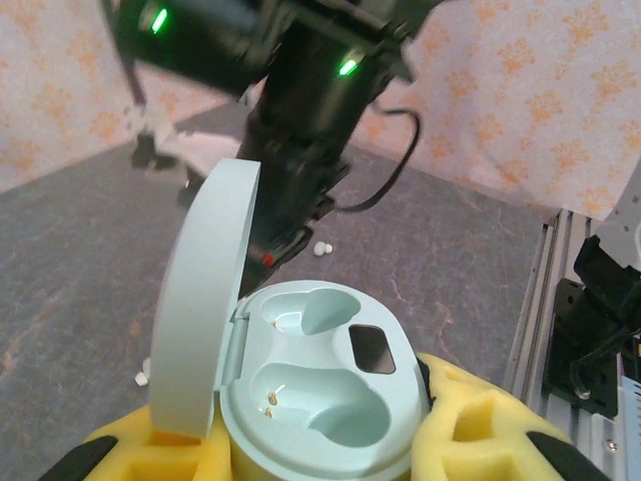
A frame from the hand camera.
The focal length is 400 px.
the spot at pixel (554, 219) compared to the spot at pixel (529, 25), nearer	spot at pixel (529, 25)
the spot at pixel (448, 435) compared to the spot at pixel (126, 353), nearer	spot at pixel (448, 435)
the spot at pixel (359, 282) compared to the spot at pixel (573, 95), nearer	spot at pixel (359, 282)
